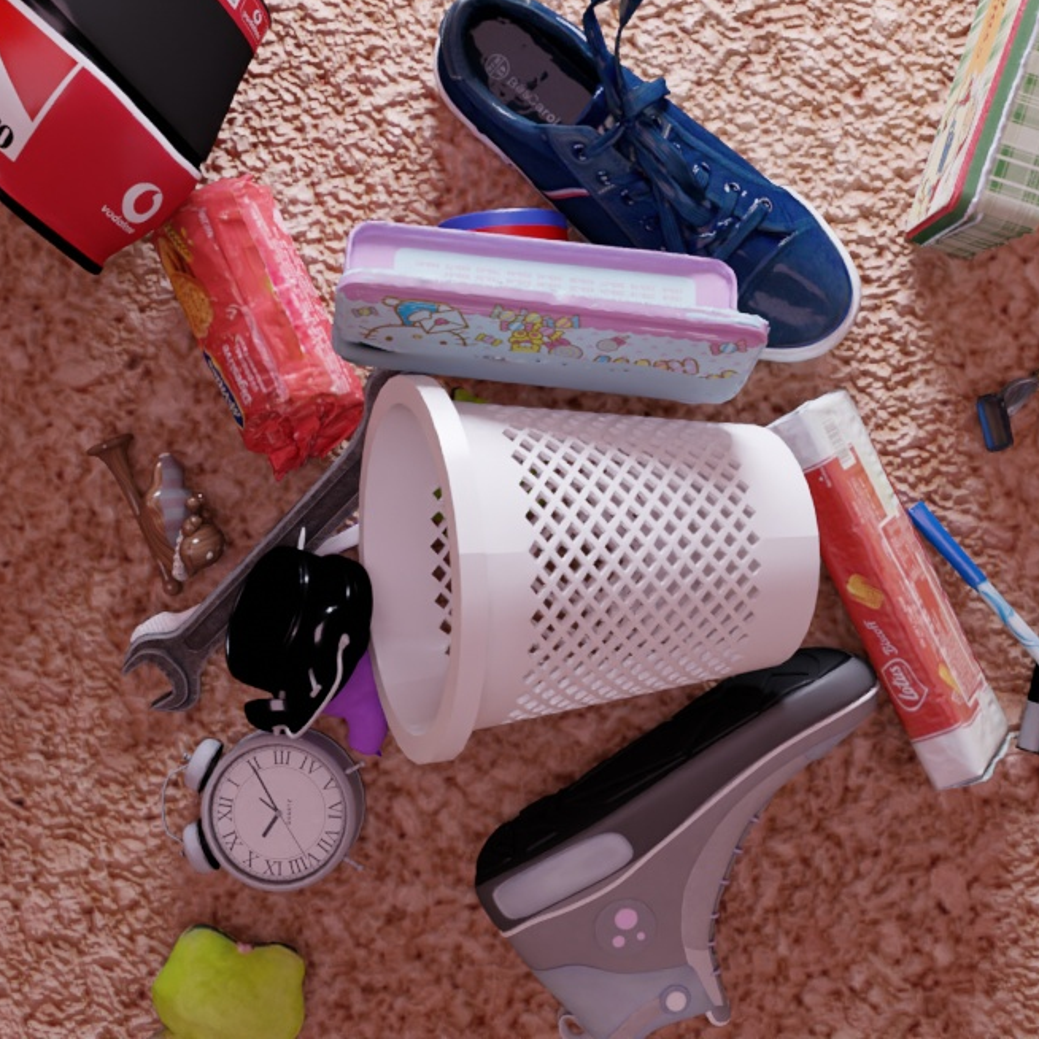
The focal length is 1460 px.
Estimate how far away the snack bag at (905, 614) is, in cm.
81.5
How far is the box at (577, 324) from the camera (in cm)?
73.8
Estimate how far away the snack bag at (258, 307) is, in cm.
84.2
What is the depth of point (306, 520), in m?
0.838
